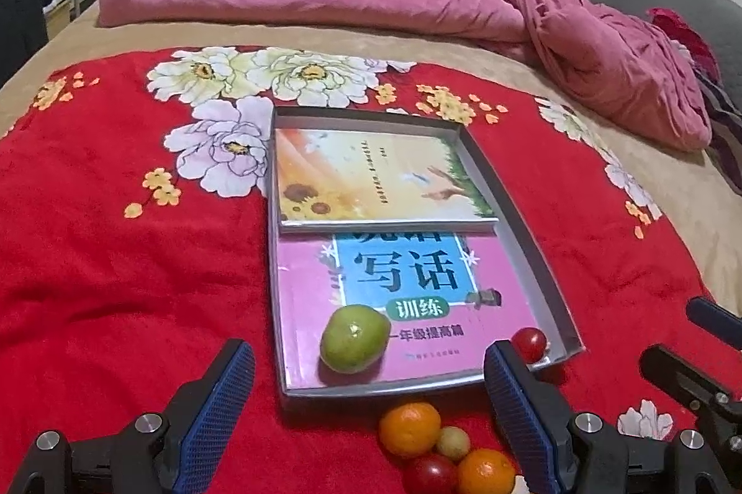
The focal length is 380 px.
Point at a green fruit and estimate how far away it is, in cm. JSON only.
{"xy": [354, 339], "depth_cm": 22.4}
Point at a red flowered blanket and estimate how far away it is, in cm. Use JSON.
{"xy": [102, 257], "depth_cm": 24.7}
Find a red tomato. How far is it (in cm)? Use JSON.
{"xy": [430, 476], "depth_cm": 20.2}
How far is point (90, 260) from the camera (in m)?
0.242
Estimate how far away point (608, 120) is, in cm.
68.9
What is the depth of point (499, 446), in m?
0.238
